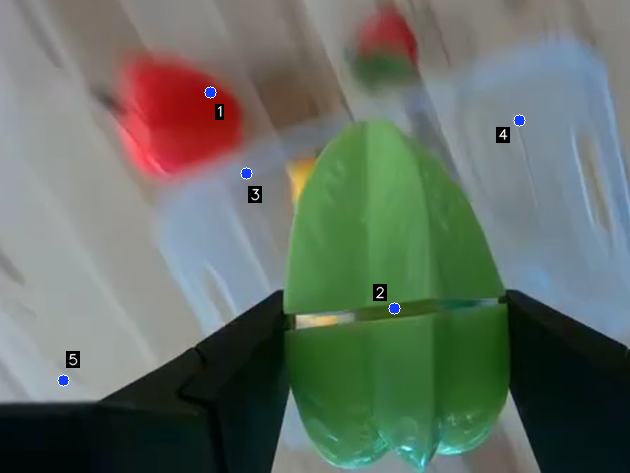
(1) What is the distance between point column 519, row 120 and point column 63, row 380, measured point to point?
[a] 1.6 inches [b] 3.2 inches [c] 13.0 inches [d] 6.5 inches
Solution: c
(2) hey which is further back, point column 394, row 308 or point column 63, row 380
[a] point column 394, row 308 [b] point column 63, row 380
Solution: b
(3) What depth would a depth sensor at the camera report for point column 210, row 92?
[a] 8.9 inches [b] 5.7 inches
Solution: a
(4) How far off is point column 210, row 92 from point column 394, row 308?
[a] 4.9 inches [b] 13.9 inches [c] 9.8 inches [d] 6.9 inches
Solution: d
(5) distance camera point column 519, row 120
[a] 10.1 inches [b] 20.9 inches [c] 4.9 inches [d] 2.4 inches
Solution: a
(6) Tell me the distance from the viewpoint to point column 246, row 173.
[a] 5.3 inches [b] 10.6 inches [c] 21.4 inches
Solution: b
